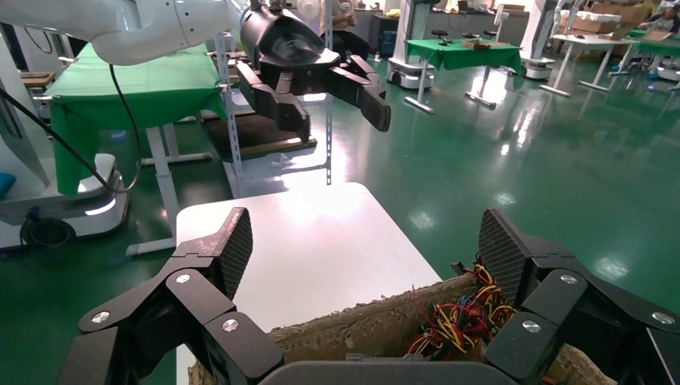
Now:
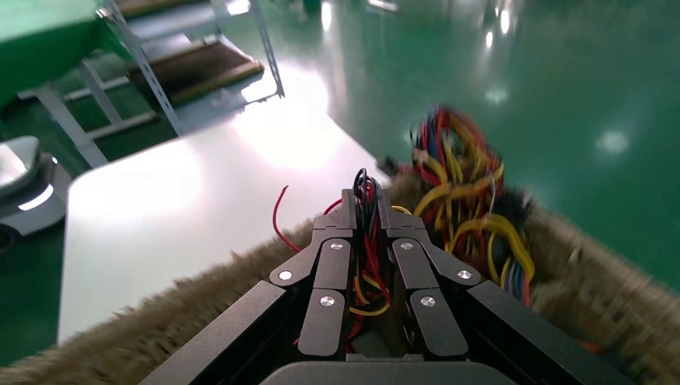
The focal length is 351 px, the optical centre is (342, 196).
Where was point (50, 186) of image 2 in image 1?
[114, 199]
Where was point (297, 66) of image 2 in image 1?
[336, 139]
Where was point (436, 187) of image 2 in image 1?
[485, 278]
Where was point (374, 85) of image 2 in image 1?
[402, 171]
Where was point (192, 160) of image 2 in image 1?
[274, 214]
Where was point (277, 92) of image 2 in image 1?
[325, 166]
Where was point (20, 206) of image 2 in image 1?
[87, 212]
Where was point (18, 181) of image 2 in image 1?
[92, 191]
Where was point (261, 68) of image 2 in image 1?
[315, 143]
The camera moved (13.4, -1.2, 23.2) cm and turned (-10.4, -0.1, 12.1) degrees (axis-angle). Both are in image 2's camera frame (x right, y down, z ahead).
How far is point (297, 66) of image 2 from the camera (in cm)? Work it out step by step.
Match in image 1: (336, 139)
Lens distortion: small
Without the rotation = (336, 139) rotated by (10.4, 0.1, -12.1) degrees = (317, 74)
Parallax in x = 317 − 297 = 20 px
Pixels from centre = 317 − 342 = -25 px
Depth = (focal length × move right − pixels from centre × move ahead) / parallax = (351 × 13.4 − (-25) × 23.2) / 20 = (4703.4 − (-580)) / 20 = 5283.4 / 20 = 264.2 cm
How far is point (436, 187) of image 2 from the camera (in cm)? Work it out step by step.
Match in image 1: (485, 278)
Lens distortion: small
Without the rotation = (485, 278) rotated by (10.4, 0.1, -12.1) degrees = (490, 182)
Parallax in x = 490 − 436 = 54 px
Pixels from centre = 490 − 342 = 148 px
Depth = (focal length × move right − pixels from centre × move ahead) / parallax = (351 × 13.4 − 148 × 23.2) / 54 = (4703.4 − 3433.6) / 54 = 1269.8 / 54 = 23.5 cm
